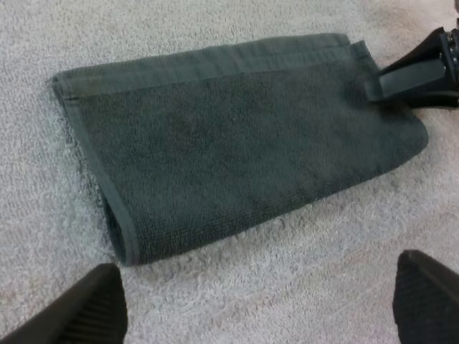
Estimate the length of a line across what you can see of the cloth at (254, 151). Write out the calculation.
Actual size ≈ 14.0 cm
Endpoints: (217, 47), (277, 215)
Size in pixels = √((277 − 217)² + (215 − 47)²) = 178 px
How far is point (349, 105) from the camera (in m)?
0.38
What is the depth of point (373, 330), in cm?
32.1
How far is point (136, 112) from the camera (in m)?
0.29
